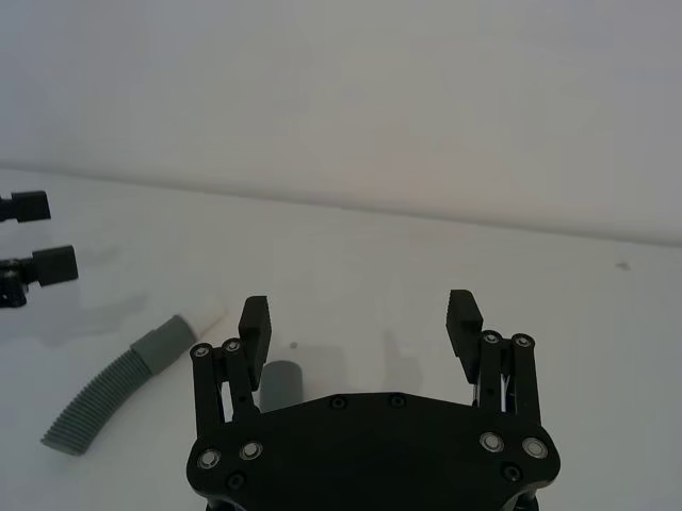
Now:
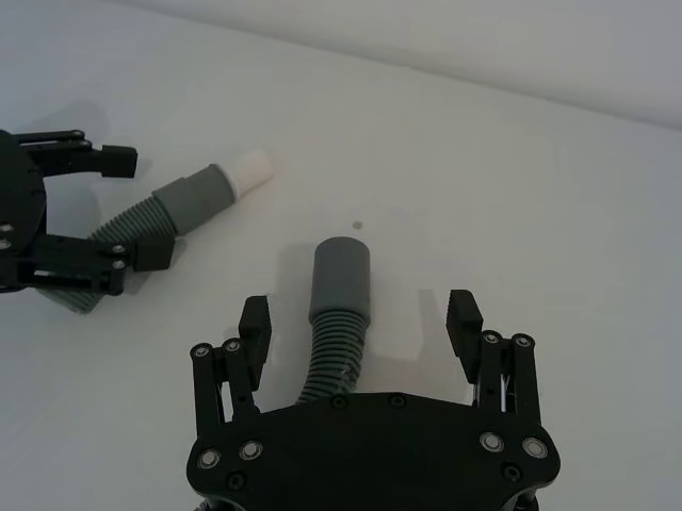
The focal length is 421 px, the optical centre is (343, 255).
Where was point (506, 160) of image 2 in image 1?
[392, 295]
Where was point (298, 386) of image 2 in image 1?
hidden
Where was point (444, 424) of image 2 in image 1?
on the gripper
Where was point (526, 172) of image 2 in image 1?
[407, 304]
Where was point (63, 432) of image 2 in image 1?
out of view
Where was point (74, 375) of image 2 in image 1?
out of view
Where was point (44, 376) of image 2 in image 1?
out of view
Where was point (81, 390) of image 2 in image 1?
out of view
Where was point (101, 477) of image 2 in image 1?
out of view
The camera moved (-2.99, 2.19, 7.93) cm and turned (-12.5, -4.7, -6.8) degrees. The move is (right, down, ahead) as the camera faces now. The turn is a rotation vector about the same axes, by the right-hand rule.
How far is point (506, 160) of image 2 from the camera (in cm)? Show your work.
Match in image 1: (392, 295)
Lens distortion: small
Without the rotation = (392, 295) rotated by (12.5, 4.7, 6.8) degrees = (428, 211)
Disparity in x = 428 − 506 = -78 px
Pixels from centre = 428 − 343 = 85 px
Depth = (focal length × move right − pixels from centre × move ahead) ÷ disparity = (421 × (-2.99) − 85 × 7.93) ÷ (-78) = (-1258.79 − 674.05) ÷ (-78) = -1932.84 ÷ (-78) = 24.8 cm
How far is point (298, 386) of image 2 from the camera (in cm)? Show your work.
Match in image 1: hidden, so can't triangulate
Estimated depth ≈ 17.4 cm
